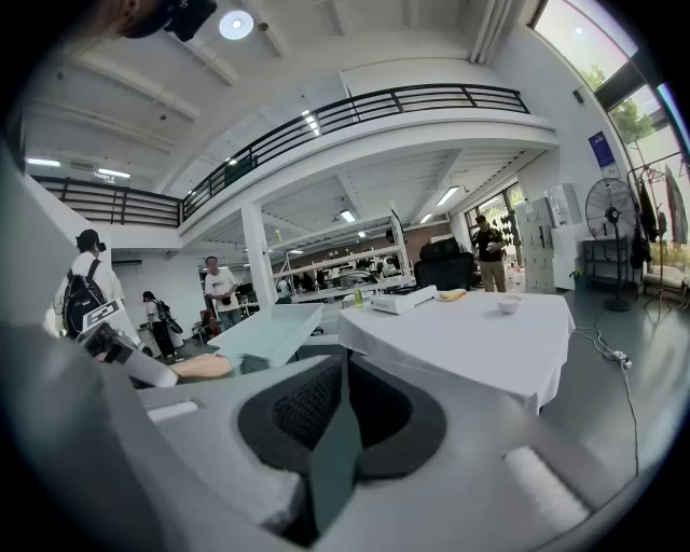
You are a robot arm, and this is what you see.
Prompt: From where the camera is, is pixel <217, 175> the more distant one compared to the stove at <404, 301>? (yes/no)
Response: Yes

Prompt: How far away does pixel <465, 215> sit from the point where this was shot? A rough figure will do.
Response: I'd estimate 472 cm.

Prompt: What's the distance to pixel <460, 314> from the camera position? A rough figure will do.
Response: About 58 cm from the camera.

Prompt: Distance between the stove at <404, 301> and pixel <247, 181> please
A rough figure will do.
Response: Best guess: 272 cm.

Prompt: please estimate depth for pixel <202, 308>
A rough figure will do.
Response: It's about 410 cm away.

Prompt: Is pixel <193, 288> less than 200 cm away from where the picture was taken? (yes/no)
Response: No

